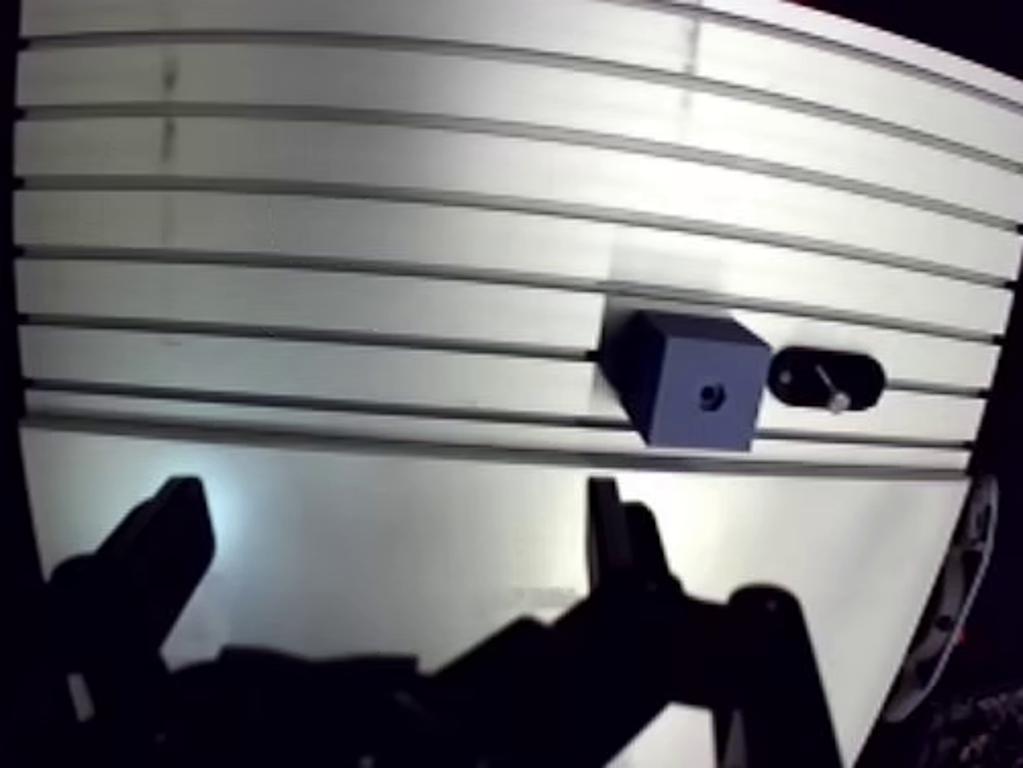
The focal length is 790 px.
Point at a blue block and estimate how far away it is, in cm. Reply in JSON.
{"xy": [680, 360], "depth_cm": 48.6}
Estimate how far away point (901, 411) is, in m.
0.604
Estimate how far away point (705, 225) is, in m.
0.535
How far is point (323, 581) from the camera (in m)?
0.573
